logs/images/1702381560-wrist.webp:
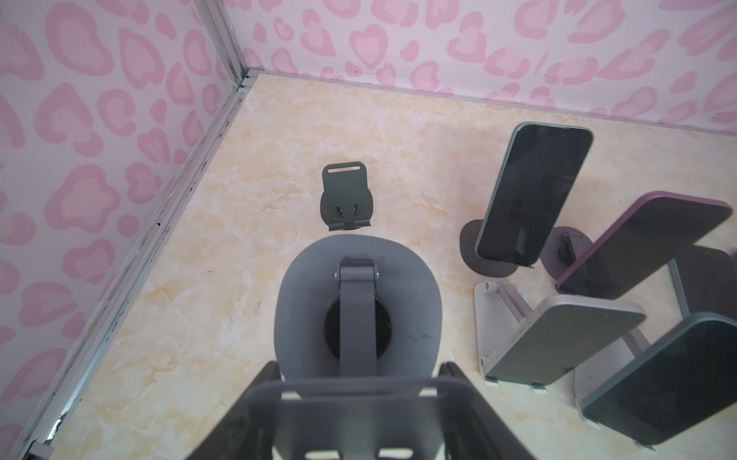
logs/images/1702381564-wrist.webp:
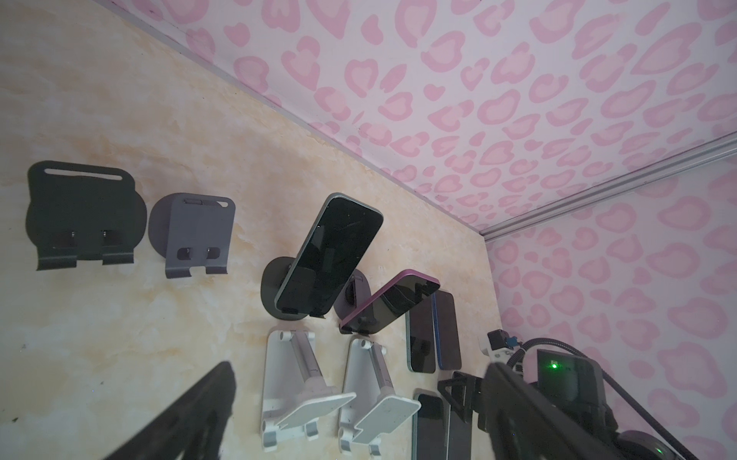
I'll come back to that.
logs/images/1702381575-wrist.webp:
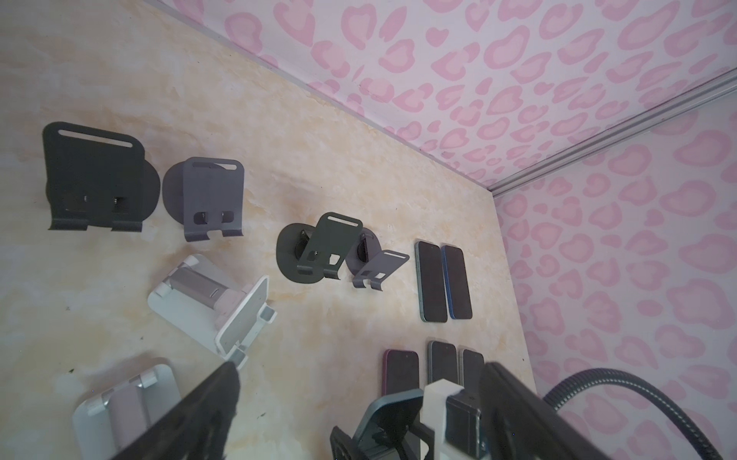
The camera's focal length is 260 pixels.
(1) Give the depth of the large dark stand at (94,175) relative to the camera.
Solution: 21.5 cm.
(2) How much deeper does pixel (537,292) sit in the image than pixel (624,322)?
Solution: 14.2 cm.
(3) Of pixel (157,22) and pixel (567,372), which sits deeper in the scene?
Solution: Pixel (567,372).
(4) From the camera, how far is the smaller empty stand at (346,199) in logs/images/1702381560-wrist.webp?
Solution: 34.8 cm.
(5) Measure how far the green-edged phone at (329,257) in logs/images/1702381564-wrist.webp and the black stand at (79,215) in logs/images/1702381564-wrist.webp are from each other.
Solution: 21.3 cm.
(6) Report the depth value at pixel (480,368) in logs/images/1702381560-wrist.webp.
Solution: 29.9 cm.
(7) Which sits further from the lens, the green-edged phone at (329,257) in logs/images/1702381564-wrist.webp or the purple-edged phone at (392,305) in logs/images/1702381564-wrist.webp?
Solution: The purple-edged phone.
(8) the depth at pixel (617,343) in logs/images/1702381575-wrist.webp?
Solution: 58.7 cm.
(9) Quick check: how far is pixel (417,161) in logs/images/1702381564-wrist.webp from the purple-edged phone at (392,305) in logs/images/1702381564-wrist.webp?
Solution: 36.4 cm.
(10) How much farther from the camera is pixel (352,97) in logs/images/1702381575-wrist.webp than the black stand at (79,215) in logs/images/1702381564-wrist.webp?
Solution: 32.2 cm.
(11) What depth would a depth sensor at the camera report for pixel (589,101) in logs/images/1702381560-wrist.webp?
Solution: 48.1 cm.
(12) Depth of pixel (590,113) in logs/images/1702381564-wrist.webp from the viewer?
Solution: 49.0 cm.
